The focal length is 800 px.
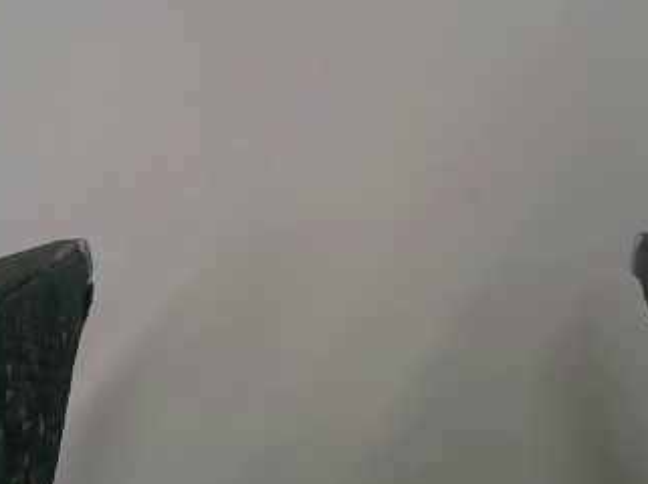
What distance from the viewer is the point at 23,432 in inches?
3.11

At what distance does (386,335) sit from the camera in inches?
5.28

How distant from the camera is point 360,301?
0.139 metres

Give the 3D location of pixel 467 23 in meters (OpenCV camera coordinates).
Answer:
(0.032, -0.049, 0.175)

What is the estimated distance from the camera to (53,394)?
0.088 m

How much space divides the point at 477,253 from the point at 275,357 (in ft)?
0.129

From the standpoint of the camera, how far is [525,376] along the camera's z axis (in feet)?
0.403

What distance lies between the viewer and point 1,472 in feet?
0.241

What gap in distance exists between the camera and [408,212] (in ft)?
0.484

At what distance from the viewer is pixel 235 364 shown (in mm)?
133

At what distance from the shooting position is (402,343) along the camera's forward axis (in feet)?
0.435

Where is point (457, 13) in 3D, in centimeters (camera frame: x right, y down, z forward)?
(3.0, -5.2, 17.7)

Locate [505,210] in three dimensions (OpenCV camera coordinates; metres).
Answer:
(0.032, -0.006, 0.144)
